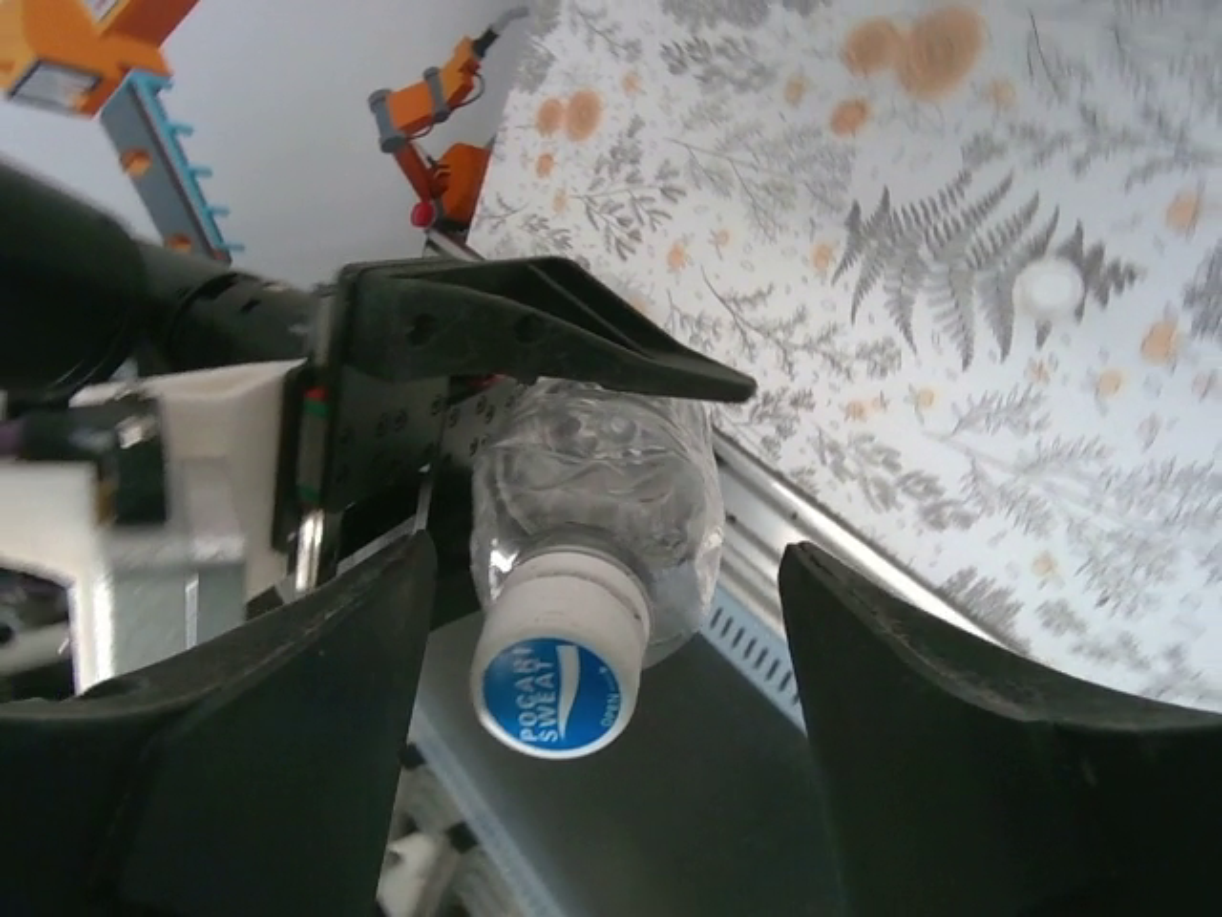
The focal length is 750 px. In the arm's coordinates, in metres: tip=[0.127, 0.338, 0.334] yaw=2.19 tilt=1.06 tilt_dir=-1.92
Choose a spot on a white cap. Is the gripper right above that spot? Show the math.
White cap: at (558, 673)
Where the gripper would land: (605, 552)
Error right in the image ~ 0.012 m (measured in the arm's xy plane; from this camera angle, the point appears left of the landing spot)
Error up in the image ~ -0.016 m
Image right, in the arm's axes = (cos(yaw), sin(yaw)) = (cos(2.19), sin(2.19)) = (-0.580, 0.814)
Image up, in the arm's axes = (-sin(yaw), cos(yaw)) = (-0.814, -0.580)
Move = error right * image right + error up * image up = 0.012 * (-0.580, 0.814) + (-0.016) * (-0.814, -0.580) = (0.006, 0.019) m
Goal = tip + move = (0.127, 0.338) + (0.006, 0.019) = (0.133, 0.357) m
Length of the move = sqrt(0.006**2 + 0.019**2) = 0.01992 m
Lined up (within 0.02 m)? 0.01992 < 0.02, so yes
